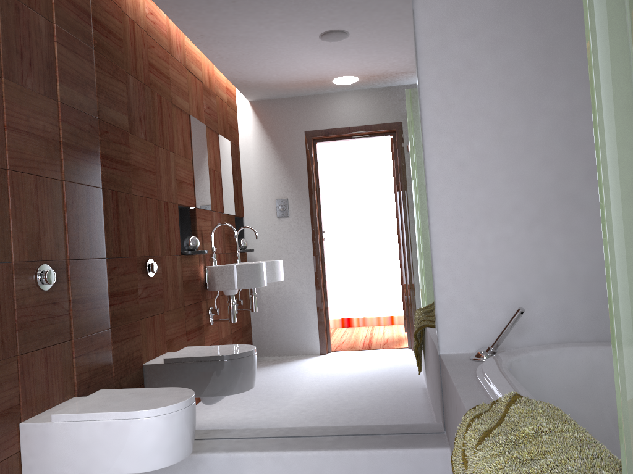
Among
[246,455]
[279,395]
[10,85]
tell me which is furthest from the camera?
[279,395]

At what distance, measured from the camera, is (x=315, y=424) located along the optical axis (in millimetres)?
2337

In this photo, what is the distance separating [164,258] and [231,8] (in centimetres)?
115

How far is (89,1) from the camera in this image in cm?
249

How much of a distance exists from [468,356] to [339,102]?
3.89 ft

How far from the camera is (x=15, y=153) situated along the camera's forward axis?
1.92 m

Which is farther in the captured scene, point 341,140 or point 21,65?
point 341,140

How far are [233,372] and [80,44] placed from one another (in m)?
1.58

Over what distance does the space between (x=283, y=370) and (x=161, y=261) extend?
722mm

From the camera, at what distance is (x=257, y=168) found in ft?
7.84

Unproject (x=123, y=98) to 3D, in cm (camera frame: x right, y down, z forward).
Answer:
(-87, -63, 248)

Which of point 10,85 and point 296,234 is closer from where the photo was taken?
point 10,85

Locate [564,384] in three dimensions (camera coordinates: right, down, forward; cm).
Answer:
(93, 55, 205)

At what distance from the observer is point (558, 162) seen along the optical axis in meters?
2.25

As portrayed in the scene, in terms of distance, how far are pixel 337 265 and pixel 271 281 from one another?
0.97 feet

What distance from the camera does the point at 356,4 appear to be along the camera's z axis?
2.34 metres

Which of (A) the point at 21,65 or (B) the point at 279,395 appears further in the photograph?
(B) the point at 279,395

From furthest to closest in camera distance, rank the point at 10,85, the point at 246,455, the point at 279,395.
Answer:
the point at 279,395 → the point at 246,455 → the point at 10,85

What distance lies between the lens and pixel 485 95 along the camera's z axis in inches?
90.2

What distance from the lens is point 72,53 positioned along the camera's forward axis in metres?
2.31

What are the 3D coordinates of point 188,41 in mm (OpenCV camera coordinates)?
(-568, -873, 2439)

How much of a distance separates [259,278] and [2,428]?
1073mm

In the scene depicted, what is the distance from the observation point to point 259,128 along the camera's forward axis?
2.39m
